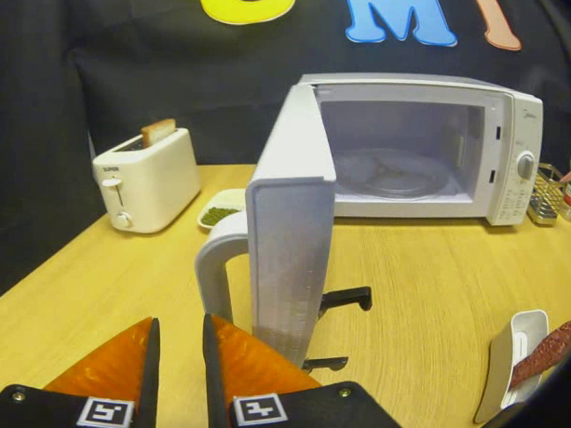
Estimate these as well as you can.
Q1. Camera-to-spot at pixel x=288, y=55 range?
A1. 28.3 inches

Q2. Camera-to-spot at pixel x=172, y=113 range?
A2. 31.4 inches

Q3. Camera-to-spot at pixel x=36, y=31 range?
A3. 19.6 inches

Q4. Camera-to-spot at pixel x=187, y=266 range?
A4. 16.6 inches

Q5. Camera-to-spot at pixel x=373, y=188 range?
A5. 20.4 inches

